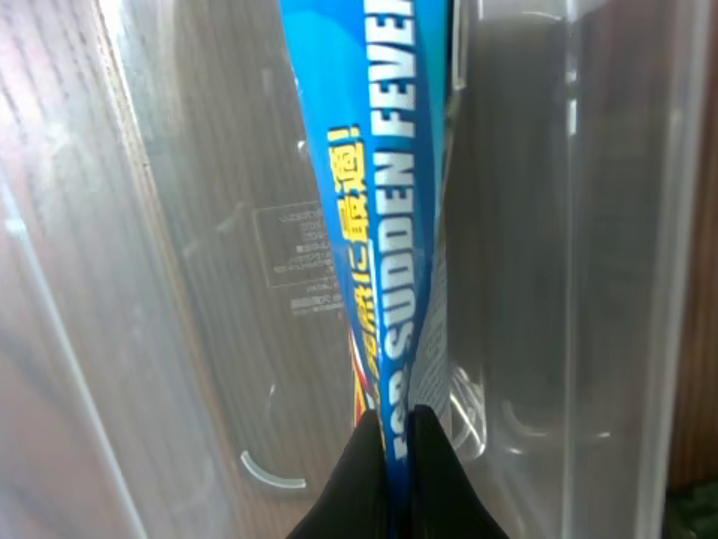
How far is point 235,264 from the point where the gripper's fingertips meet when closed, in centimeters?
10.5

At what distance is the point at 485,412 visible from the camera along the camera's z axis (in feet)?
0.686

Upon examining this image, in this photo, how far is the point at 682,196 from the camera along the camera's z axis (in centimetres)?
18.2

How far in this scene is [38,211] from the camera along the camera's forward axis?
0.553 ft

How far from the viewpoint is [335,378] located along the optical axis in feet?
0.649

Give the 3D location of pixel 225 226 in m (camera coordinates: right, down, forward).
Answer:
(-0.046, -0.015, 0.174)

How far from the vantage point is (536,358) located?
202 millimetres

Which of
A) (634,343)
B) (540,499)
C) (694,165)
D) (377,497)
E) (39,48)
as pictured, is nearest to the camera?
(377,497)

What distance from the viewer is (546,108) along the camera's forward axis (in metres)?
0.167

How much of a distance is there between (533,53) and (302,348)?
0.446 feet

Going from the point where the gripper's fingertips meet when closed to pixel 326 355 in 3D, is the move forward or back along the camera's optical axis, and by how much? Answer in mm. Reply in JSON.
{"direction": "forward", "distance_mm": 99}

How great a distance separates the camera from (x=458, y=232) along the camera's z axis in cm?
18.1

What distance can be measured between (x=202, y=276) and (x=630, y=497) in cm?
23.0

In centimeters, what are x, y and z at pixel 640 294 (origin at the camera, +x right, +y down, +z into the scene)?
(11.9, 1.0, 19.5)

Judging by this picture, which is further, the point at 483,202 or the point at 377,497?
the point at 483,202

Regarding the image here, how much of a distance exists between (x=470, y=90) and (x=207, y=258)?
0.358 ft

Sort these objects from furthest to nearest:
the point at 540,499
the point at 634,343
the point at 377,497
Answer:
the point at 540,499, the point at 634,343, the point at 377,497

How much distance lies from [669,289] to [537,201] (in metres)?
0.075

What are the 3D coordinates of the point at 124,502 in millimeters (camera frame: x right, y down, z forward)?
(-98, 97, 211)

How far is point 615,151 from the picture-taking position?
17.4cm

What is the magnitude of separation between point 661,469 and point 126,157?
273 millimetres

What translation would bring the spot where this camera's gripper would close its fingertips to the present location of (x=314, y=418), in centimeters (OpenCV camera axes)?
(-2.5, 2.7, 10.9)

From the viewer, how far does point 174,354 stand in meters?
0.189

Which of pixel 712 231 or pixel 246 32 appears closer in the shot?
pixel 246 32

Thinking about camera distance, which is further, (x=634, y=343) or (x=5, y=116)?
(x=634, y=343)

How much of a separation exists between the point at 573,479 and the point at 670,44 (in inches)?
7.60

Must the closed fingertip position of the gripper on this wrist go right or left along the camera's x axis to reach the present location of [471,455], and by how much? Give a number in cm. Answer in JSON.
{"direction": "right", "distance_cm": 4.4}
